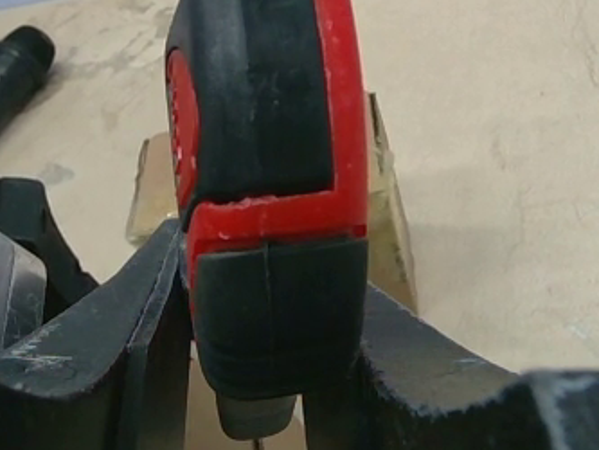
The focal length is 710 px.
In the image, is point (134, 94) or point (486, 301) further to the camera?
point (134, 94)

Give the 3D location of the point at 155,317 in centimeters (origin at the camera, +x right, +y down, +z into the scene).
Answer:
(-1.9, 1.2, 9.3)

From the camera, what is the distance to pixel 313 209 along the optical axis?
0.227 feet

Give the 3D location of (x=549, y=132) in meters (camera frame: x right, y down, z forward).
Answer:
(0.142, -0.053, 0.409)

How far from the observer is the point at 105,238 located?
0.445 m

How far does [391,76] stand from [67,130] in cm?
24.7

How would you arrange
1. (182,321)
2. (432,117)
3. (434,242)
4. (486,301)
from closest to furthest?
(182,321) → (486,301) → (434,242) → (432,117)

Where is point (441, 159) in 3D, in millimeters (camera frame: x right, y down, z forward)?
(82, -39, 416)

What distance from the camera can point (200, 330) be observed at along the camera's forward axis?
7.7cm

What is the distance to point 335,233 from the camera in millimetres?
71

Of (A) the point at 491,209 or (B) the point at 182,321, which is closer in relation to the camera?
(B) the point at 182,321

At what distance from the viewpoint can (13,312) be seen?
0.400 feet

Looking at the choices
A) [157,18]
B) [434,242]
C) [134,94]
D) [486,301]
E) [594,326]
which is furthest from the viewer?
[157,18]

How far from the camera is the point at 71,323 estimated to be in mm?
91

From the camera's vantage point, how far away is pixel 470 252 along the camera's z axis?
0.373 m

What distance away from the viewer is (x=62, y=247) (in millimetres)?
215

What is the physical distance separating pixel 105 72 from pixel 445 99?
0.923 ft

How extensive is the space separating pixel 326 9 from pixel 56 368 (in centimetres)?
4.7

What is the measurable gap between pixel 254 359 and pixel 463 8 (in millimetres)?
469

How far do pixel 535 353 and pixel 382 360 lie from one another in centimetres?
27.3

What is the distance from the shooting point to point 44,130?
1.757 feet

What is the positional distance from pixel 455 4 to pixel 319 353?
471mm

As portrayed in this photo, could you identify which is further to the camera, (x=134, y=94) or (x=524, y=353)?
(x=134, y=94)
